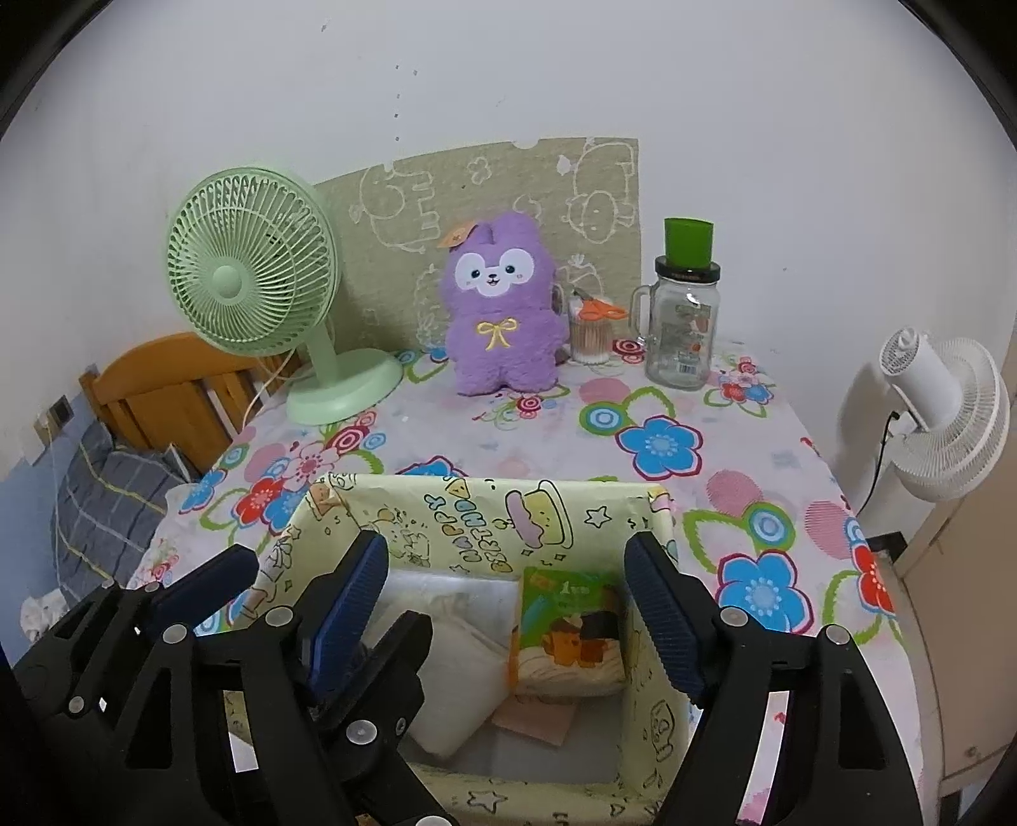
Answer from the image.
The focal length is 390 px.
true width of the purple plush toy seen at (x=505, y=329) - 5 inches
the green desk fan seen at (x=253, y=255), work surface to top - 12 inches
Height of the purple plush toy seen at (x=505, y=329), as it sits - 7 inches
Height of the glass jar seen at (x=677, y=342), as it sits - 5 inches
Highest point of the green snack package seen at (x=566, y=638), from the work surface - 2 inches
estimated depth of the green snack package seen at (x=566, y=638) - 7 inches
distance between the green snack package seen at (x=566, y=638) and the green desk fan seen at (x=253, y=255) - 15 inches
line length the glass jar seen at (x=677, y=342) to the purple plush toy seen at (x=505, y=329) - 7 inches
